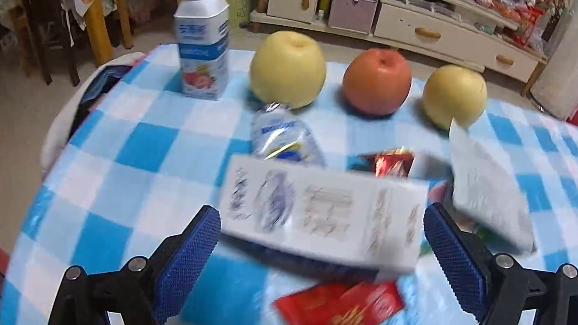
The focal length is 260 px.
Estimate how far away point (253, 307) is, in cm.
14.1
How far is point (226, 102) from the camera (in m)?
0.273
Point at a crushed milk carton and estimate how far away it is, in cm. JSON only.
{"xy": [323, 216], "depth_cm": 14.6}
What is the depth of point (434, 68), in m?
1.346
